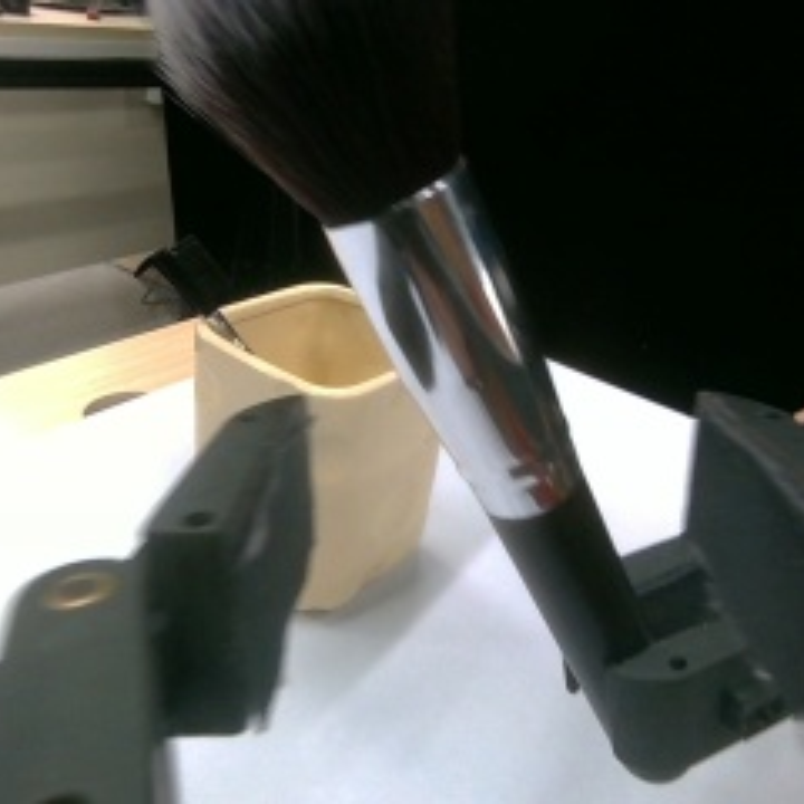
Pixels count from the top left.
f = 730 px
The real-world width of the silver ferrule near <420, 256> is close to 1.8 centimeters.
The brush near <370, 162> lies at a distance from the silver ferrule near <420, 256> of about 1.3 centimeters.
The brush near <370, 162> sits 8.1 centimeters from the camera.
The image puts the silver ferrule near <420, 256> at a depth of 8.8 centimeters.
